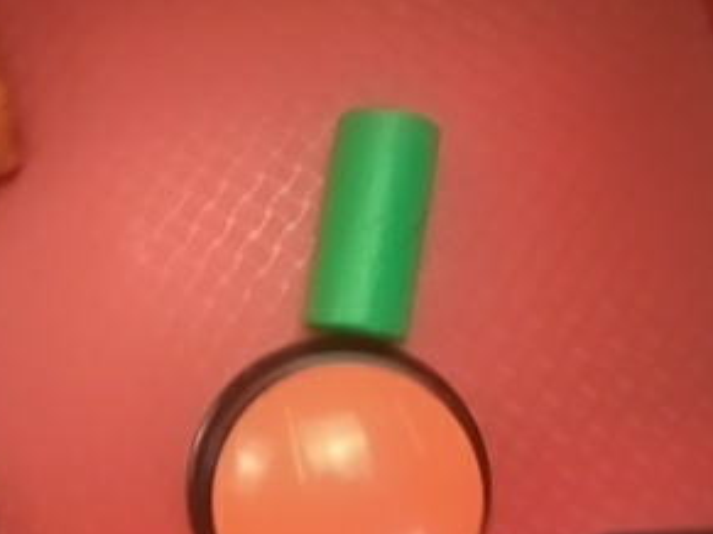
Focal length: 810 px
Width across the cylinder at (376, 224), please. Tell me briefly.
The cylinder at (376, 224) is approximately 2.9 cm in width.
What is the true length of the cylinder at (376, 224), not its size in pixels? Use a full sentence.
In the real world, the longest dimension of the cylinder at (376, 224) is about 6.3 cm.
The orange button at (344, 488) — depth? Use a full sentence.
The image puts the orange button at (344, 488) at a depth of 21.4 cm.
